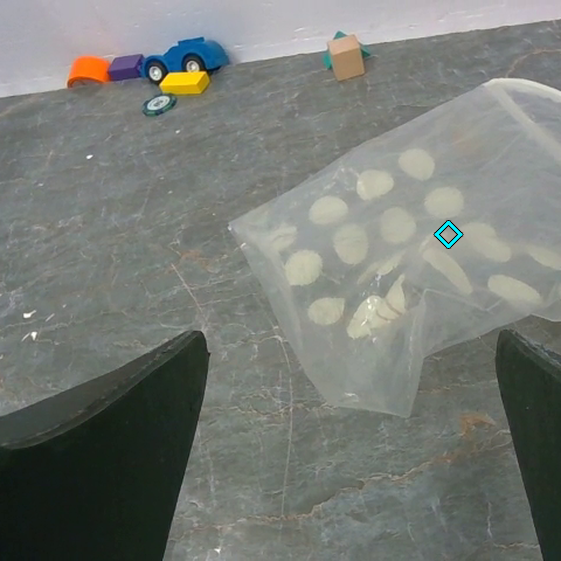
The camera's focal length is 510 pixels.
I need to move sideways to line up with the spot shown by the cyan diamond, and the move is 6.8 cm to the right.
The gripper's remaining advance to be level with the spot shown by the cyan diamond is 17.6 cm.
